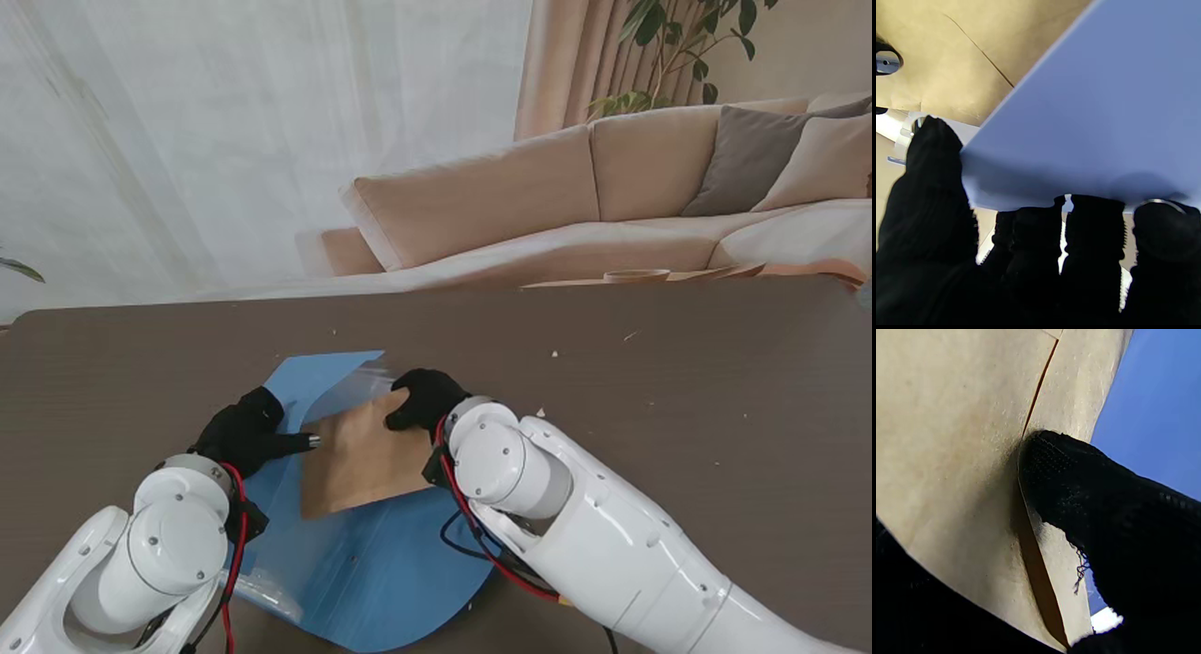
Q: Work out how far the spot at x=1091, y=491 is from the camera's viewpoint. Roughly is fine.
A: Estimated at 0.09 metres.
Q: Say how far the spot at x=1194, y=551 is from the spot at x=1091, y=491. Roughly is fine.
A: 0.03 metres
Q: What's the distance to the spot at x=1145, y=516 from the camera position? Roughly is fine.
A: The depth is 0.07 metres.
